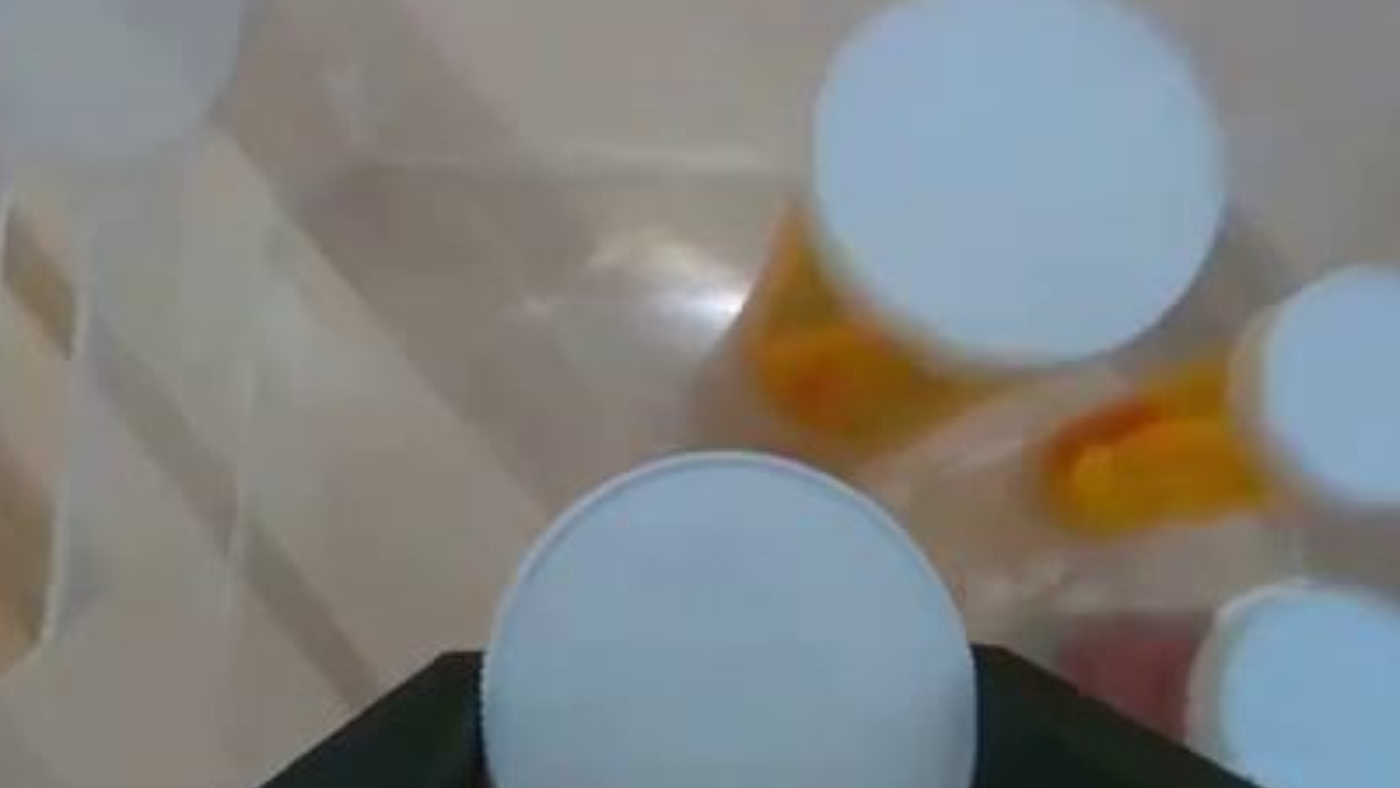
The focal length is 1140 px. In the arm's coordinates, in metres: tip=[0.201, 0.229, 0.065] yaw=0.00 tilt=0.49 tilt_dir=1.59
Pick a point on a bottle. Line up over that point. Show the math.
Bottle: at (729, 709)
Going straight down, the gripper lands at: (691, 685)
Gap right in the image ≈ 0.002 m
Gap up in the image ≈ -0.001 m
Image right, in the arm's axes = (cos(yaw), sin(yaw)) = (cos(0.00), sin(0.00)) = (1.000, 0.000)
Image up, in the arm's axes = (-sin(yaw), cos(yaw)) = (0.000, 1.000)
Move = gap right · image right + gap up · image up = 0.002 · (1.000, 0.000) + (-0.001) · (0.000, 1.000) = (0.002, -0.001) m
Target = tip + move = (0.201, 0.229) + (0.002, -0.001) = (0.203, 0.228) m
Distance to move = √(0.002² + (-0.001)²) = 0.002 m
Lined up before moving (within 0.02 m)? 0.002 < 0.02, so yes
